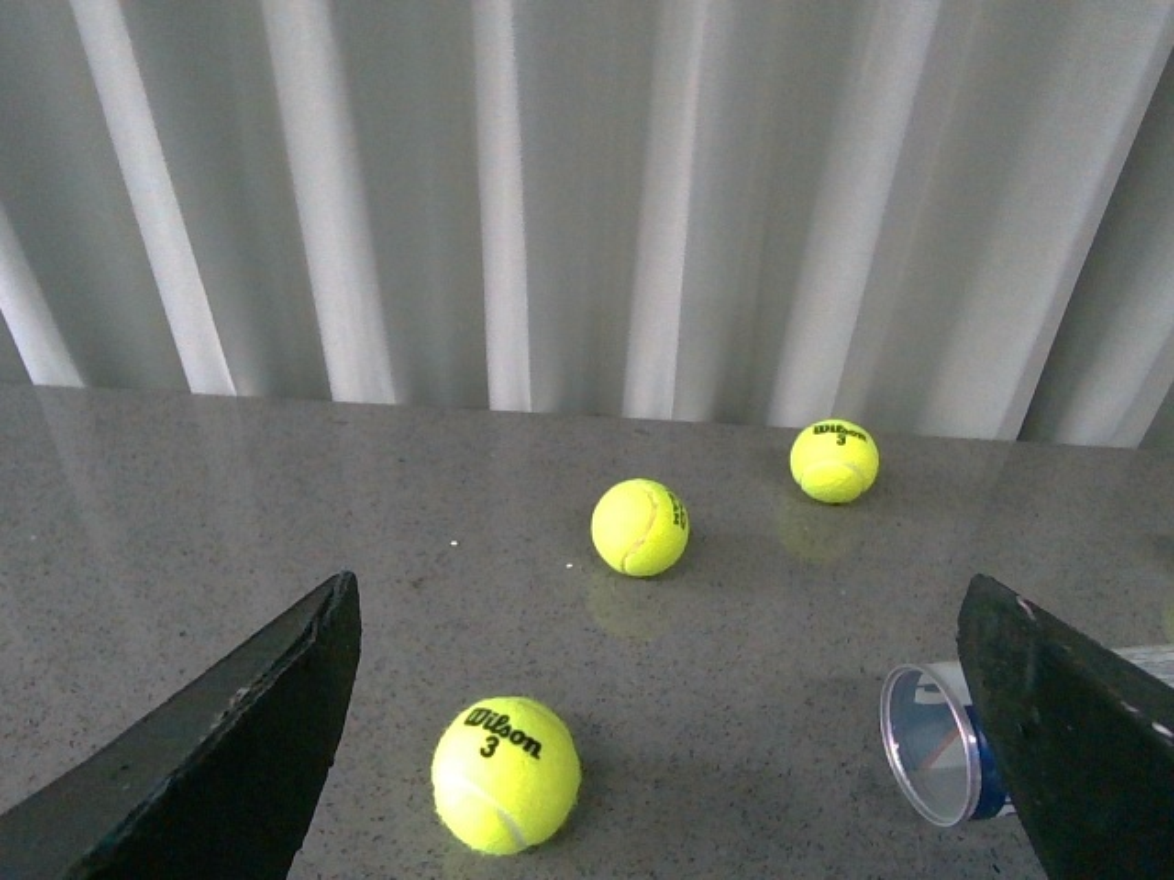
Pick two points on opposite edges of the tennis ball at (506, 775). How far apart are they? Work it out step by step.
Actual size ≈ 6.6 cm
Edge pixels: (431, 775), (580, 775)
Size in the image = 580 − 431 = 149 px
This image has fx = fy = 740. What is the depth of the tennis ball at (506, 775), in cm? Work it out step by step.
Depth = focal length × actual size / size in the image = 740 × 6.6 / 149 = 32.8 cm
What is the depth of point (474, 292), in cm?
66.2
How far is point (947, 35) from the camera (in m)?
0.530
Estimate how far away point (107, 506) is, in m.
0.547
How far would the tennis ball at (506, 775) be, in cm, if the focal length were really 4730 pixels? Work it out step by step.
Depth = focal length × actual size / size in the image = 4730 × 6.6 / 149 = 209.5 cm
